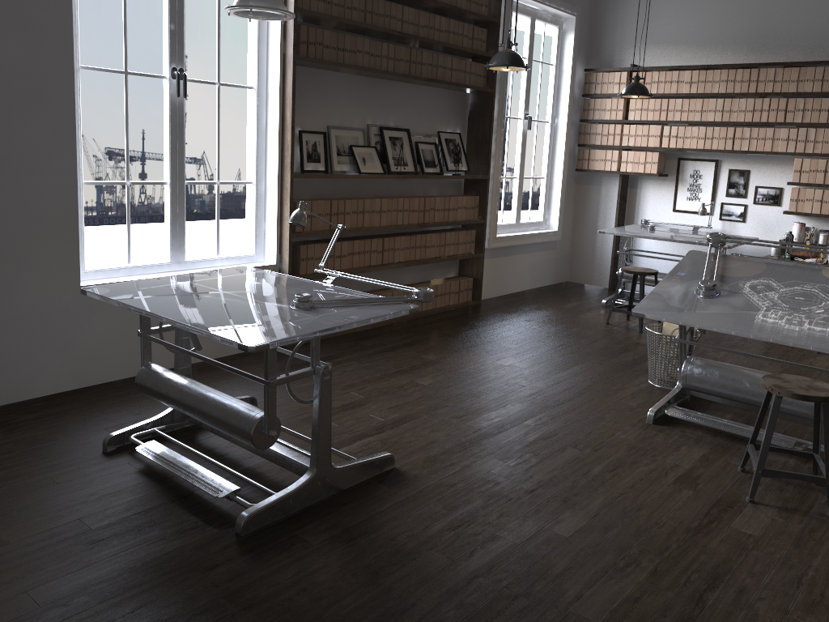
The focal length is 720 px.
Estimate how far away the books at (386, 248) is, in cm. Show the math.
Endpoints: (385, 237), (385, 264)
True span ≈ 23.2 cm
Span in pixels = 264 − 237 = 27 px
Distance = focal length × true span ÷ span in pixels = 720 × 23.2 ÷ 27 = 618.7 cm
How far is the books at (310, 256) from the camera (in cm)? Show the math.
Endpoints: (309, 243), (309, 274)
True span ≈ 23.5 cm
Span in pixels = 274 − 243 = 31 px
Distance = focal length × true span ÷ span in pixels = 720 × 23.5 ÷ 31 = 545.8 cm
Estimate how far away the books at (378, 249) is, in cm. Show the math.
Endpoints: (379, 237), (379, 264)
True span ≈ 23.3 cm
Span in pixels = 264 − 237 = 27 px
Distance = focal length × true span ÷ span in pixels = 720 × 23.3 ÷ 27 = 621.3 cm
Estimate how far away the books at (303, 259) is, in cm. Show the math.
Endpoints: (302, 243), (302, 276)
True span ≈ 24.5 cm
Span in pixels = 276 − 243 = 33 px
Distance = focal length × true span ÷ span in pixels = 720 × 24.5 ÷ 33 = 534.5 cm
